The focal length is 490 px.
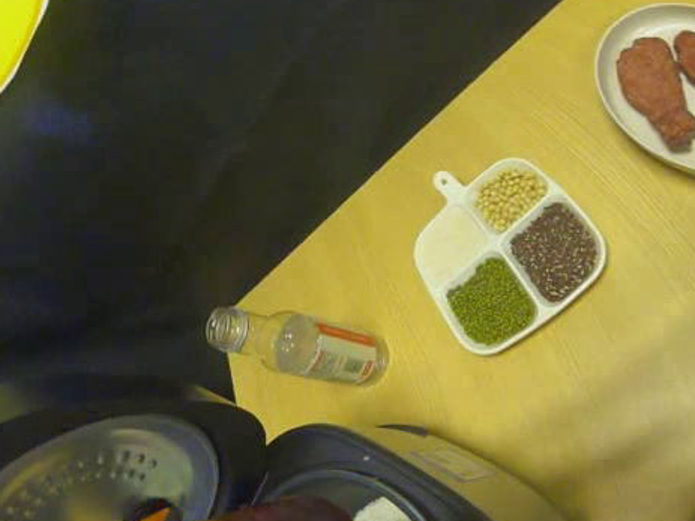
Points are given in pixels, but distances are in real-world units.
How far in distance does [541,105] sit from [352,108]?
8.46 inches

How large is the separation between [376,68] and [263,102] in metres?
0.135

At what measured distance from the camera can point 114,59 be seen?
395 millimetres

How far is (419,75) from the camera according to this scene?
0.526 m

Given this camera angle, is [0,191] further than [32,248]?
No

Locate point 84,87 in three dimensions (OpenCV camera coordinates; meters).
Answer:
(-0.243, -0.205, 0.399)

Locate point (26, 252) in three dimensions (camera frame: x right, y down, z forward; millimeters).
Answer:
(-389, -20, 499)

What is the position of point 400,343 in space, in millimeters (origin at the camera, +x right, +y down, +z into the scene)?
(57, 94, 493)

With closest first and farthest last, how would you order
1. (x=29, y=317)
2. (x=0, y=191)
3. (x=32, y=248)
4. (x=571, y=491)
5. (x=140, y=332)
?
(x=571, y=491) → (x=0, y=191) → (x=32, y=248) → (x=29, y=317) → (x=140, y=332)

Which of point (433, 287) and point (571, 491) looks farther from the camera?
point (433, 287)

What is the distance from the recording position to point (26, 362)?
0.584 m

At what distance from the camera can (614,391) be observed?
326 millimetres

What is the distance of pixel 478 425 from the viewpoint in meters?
0.402

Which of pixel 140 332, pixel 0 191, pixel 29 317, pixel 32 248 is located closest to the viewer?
pixel 0 191

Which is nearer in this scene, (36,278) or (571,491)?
(571,491)

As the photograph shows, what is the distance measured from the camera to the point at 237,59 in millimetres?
447

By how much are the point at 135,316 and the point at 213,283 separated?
0.130m

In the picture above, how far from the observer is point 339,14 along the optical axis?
1.466 ft

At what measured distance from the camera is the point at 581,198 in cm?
39.6

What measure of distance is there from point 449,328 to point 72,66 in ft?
1.521

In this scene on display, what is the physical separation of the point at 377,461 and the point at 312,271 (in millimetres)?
385

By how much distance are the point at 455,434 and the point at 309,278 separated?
307 millimetres

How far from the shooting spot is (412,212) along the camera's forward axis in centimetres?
53.5
